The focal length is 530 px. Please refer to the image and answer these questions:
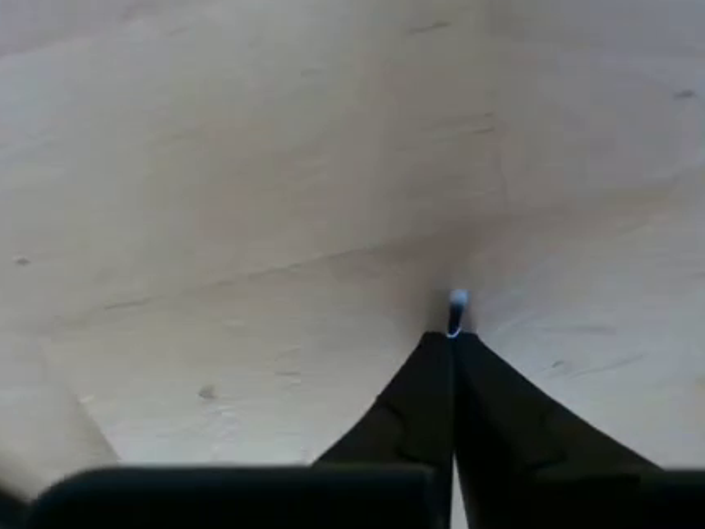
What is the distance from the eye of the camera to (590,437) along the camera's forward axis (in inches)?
2.44

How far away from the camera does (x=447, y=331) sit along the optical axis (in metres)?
0.10

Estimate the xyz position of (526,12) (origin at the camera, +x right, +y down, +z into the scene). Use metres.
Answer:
(0.026, -0.038, 0.078)

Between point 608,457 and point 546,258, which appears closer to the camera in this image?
point 608,457

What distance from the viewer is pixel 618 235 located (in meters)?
0.09

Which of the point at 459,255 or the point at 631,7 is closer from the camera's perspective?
the point at 631,7

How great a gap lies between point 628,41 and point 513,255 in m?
0.04

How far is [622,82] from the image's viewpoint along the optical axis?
0.265ft

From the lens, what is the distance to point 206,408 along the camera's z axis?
0.12m

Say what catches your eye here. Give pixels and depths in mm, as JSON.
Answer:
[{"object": "paintbrush", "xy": [457, 316], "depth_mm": 101}]

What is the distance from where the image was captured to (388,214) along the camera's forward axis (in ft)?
0.31

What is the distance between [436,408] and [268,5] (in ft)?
0.21

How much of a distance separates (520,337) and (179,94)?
0.246 ft

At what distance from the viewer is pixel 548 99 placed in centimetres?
8.3

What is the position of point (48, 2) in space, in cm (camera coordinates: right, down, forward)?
(-4.5, -3.9, 8.3)

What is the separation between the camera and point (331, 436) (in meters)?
0.12

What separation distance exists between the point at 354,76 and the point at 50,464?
110 mm

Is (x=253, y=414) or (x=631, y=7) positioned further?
(x=253, y=414)
